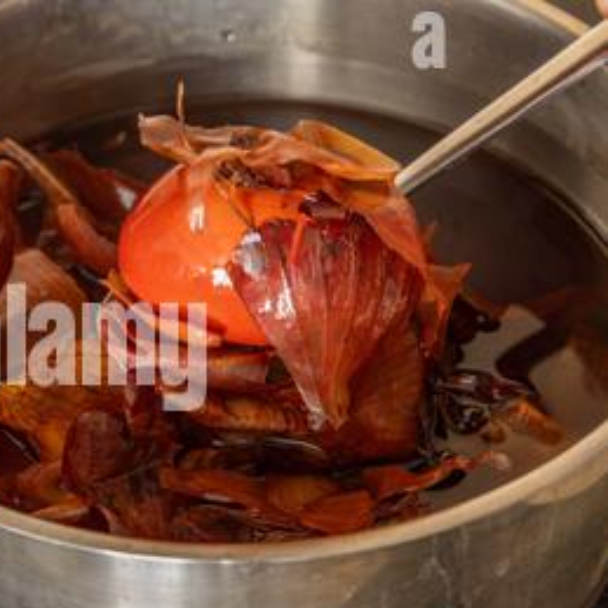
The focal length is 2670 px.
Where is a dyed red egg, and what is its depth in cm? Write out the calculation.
Location: (198, 245)
Edge pixels: (200, 172), (210, 325)
Size in pixels = √((210 − 200)² + (325 − 172)²) = 153 px
Physical size ≈ 4.3 cm
Distance from the camera = focal length × physical size / size in pixels = 2670 × 4.3 / 153 = 75.0 cm
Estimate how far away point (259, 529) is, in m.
0.74
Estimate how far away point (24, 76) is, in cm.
87.4
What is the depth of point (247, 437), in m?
0.77
